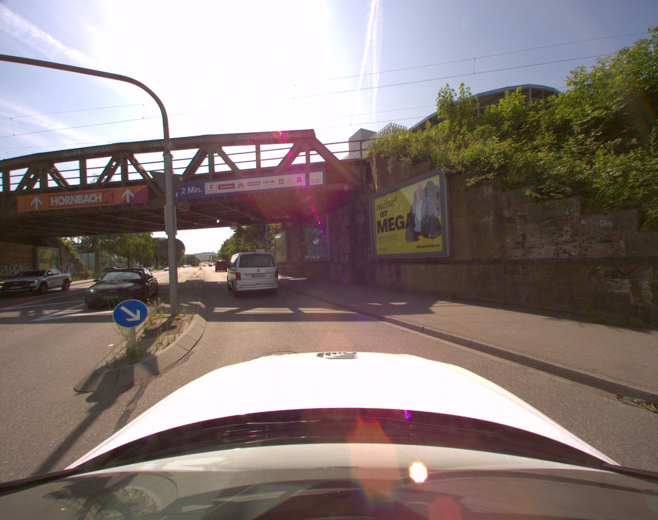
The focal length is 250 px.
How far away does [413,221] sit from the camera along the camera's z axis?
29.2ft

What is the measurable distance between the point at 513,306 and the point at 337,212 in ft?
33.1

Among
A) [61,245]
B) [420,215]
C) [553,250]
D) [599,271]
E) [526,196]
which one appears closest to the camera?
[599,271]

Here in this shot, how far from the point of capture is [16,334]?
5.92 m

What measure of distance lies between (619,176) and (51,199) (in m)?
25.5

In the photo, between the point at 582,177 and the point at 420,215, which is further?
the point at 420,215

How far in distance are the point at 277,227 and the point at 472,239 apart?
70.3 feet

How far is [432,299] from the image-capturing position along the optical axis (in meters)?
7.72

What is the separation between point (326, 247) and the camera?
15.3 metres

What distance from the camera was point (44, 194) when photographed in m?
15.2

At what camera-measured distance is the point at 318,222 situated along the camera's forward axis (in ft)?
52.6

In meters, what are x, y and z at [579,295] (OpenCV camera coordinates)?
(5.13, 0.77, 5.14)

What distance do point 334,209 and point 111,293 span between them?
12800mm

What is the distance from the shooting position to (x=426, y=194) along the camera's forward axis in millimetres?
8346

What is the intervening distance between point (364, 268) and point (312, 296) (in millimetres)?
3311

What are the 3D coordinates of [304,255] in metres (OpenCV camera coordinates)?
(-2.32, -0.21, 19.47)

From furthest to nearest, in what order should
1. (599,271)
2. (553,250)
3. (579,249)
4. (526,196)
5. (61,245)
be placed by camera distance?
(61,245) → (526,196) → (553,250) → (579,249) → (599,271)

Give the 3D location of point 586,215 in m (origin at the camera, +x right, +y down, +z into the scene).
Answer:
(5.24, -0.87, 5.11)

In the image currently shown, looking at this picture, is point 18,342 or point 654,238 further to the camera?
point 18,342

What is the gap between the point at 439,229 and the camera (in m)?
7.96

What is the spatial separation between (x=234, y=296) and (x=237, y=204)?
866 cm

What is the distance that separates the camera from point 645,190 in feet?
16.4

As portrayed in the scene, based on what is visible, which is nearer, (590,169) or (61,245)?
(590,169)
